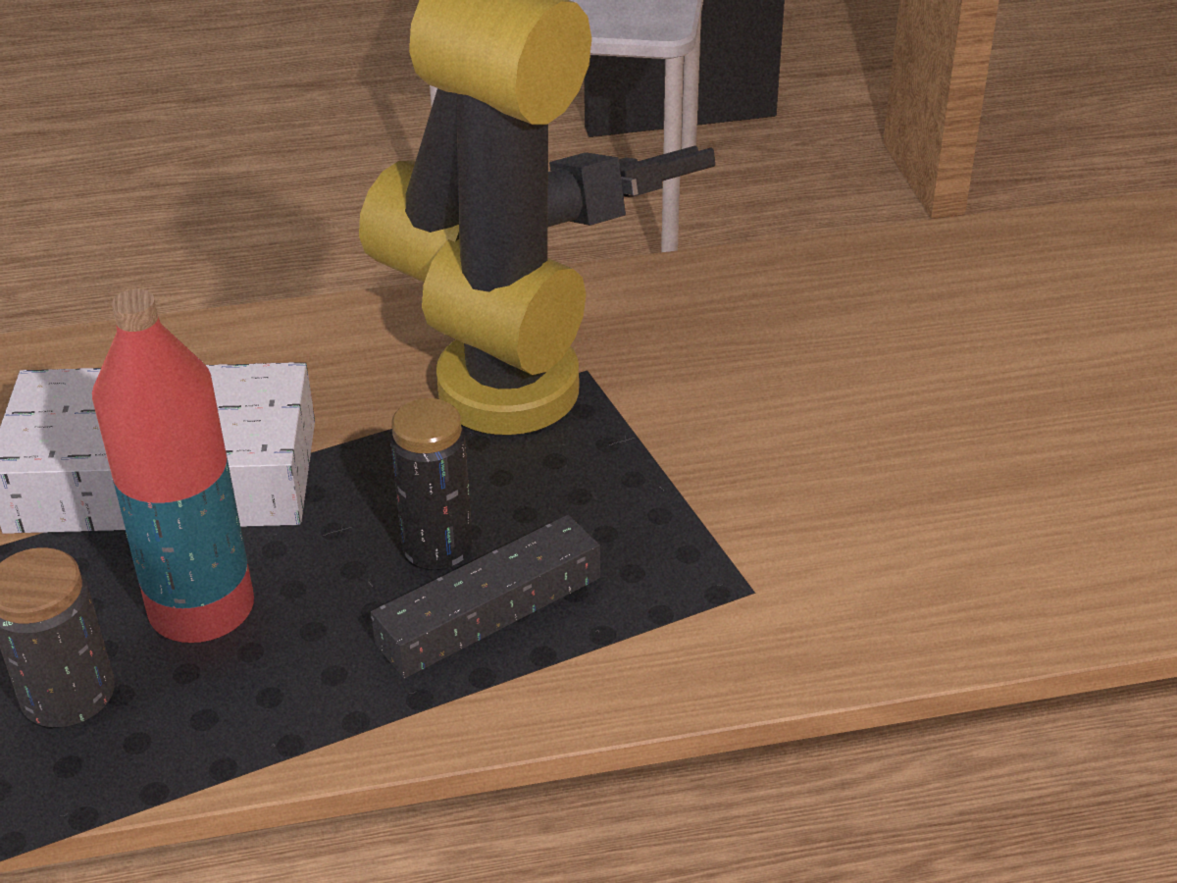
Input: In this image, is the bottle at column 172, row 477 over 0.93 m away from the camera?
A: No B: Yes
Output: B
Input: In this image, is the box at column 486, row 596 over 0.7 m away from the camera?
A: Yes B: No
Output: A
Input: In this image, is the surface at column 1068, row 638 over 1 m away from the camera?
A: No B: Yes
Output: B
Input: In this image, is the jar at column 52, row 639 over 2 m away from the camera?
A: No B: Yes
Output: A
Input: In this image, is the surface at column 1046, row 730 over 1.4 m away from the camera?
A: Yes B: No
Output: A
